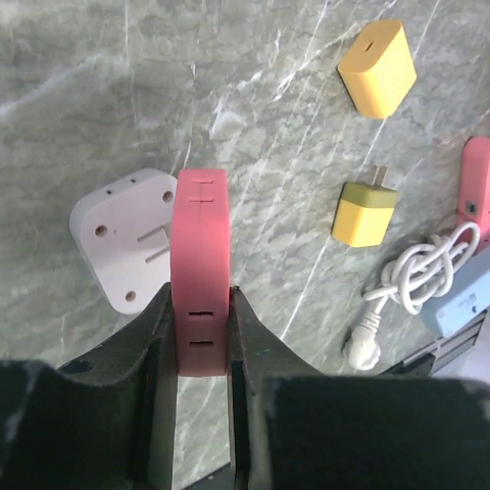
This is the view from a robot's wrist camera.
Roughly how long would you say the pink plug is? Measure in inches. Just the number.
2.7
Does the width of the pink plug exceed 2 in?
no
Estimate how far from the lens the pink plug is. Measure in inches. Just the number.
4.5
